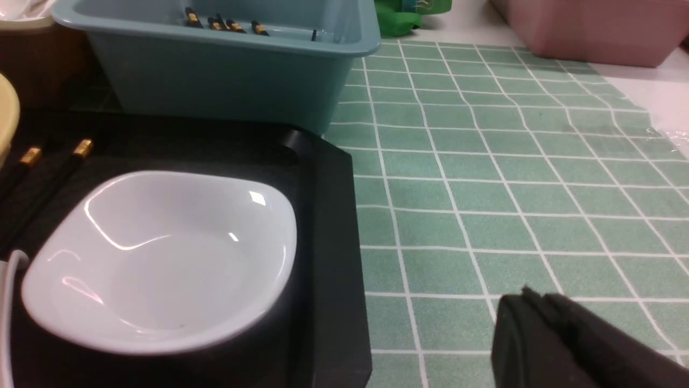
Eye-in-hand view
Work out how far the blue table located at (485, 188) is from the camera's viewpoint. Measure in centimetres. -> 39.1 centimetres
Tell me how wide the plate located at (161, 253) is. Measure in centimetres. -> 13.0 centimetres
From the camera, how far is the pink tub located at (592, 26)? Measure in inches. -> 23.6 inches
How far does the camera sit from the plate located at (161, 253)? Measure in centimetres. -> 29.4 centimetres
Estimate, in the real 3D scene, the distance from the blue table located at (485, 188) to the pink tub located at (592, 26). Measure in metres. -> 0.344 metres
